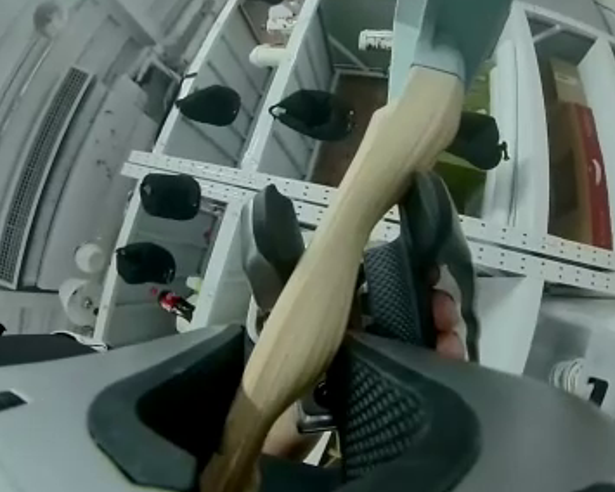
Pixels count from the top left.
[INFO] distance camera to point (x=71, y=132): 1.07 m
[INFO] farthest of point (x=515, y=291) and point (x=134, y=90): Point (x=134, y=90)
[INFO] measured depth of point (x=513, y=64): 0.65 m
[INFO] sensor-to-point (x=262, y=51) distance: 0.91 m
